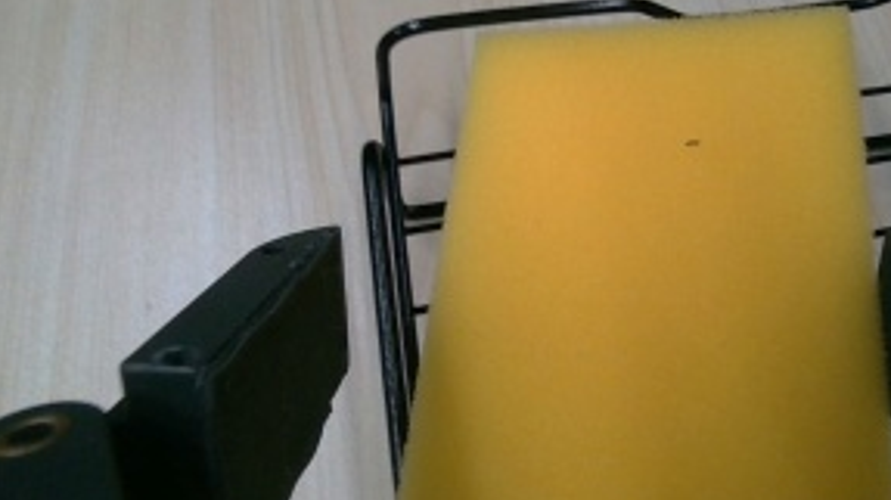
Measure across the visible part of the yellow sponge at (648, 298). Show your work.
Real span ≈ 6.3 cm
Opposite edges: (436, 298), (873, 298)
Apparent span = 873 - 436 = 437 px
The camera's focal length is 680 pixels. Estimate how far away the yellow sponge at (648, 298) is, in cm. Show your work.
Distance = focal length · real span / apparent span = 680 · 6.3 / 437 = 9.8 cm
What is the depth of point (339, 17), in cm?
21.2
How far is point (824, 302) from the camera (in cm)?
9.1
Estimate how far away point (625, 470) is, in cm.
9.4
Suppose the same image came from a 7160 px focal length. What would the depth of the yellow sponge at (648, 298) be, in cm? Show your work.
Distance = focal length · real span / apparent span = 7160 · 6.3 / 437 = 103.2 cm
